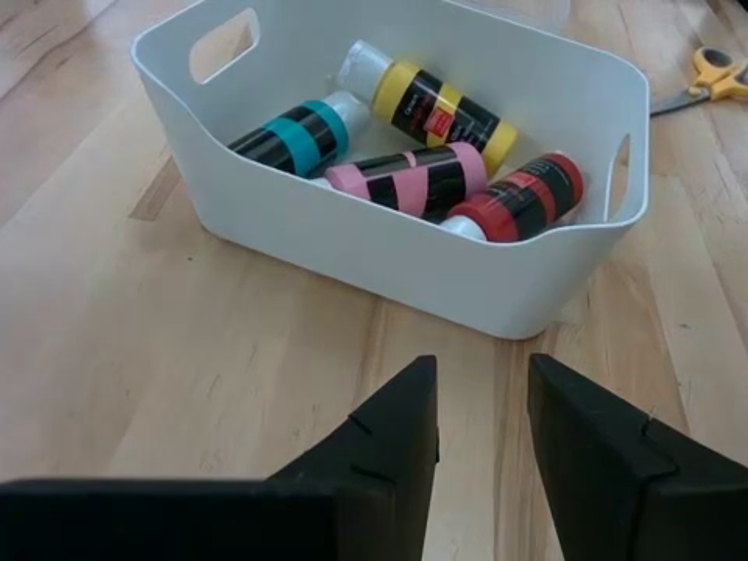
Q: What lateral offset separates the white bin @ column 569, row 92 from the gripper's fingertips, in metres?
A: Right 0.056 metres.
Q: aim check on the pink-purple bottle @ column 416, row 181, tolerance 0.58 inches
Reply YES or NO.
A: NO.
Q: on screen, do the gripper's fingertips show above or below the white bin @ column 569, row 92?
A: Below.
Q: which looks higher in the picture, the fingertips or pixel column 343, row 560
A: The fingertips.
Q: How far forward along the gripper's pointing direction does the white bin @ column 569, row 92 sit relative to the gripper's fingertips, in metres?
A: About 0.183 metres.
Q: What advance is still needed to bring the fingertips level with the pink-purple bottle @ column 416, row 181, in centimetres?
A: About 13.5 centimetres.
